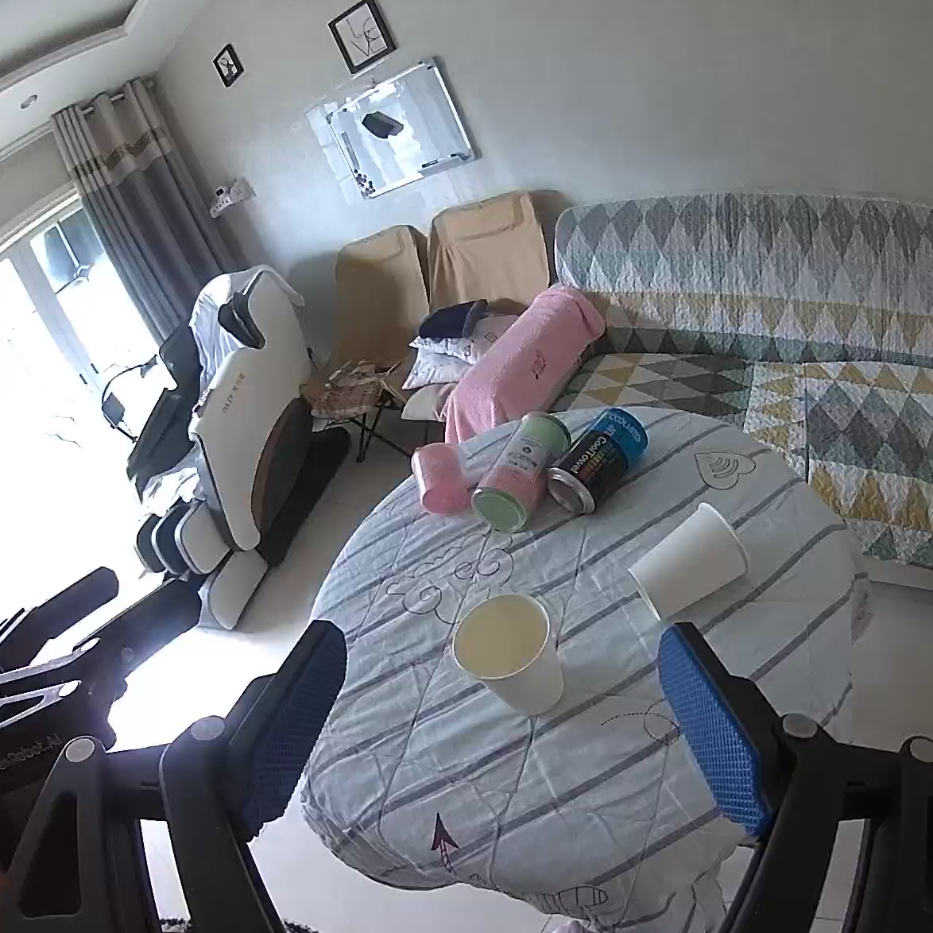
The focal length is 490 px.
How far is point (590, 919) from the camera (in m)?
0.28
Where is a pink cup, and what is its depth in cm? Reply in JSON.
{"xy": [435, 465], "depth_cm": 58.7}
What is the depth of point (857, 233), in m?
0.90
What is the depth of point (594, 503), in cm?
50.4
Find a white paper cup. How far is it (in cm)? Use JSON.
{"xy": [506, 644], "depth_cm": 34.2}
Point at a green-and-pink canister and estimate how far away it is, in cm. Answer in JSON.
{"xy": [510, 490], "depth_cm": 50.8}
